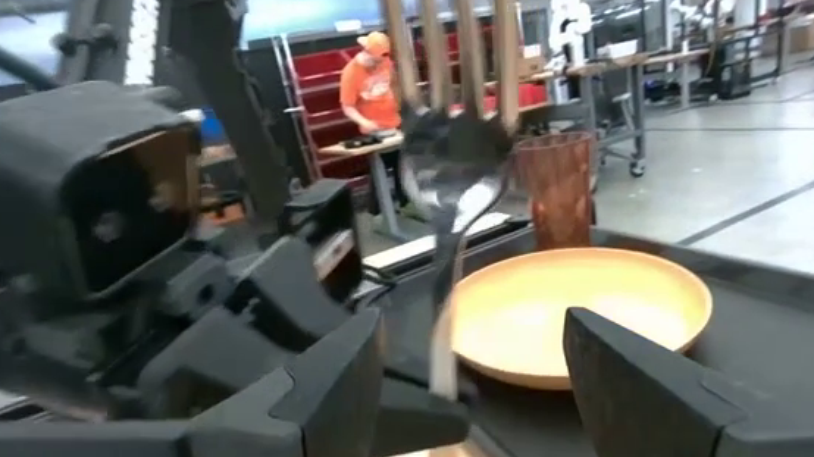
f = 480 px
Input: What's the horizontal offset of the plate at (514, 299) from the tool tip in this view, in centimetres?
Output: 8.5 cm to the right, approximately.
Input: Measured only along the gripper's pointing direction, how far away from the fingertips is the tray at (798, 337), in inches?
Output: Estimated 9.0 in.
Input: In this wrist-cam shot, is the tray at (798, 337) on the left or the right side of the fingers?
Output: For the tray at (798, 337), it's right.
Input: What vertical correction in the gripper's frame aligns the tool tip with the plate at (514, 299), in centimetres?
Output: Move the gripper 18.0 cm down.
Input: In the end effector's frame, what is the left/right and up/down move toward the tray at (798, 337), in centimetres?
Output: The gripper should go 28.6 cm to the right and 14.6 cm down.
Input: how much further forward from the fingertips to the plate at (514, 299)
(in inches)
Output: About 14.2 in along the axis.
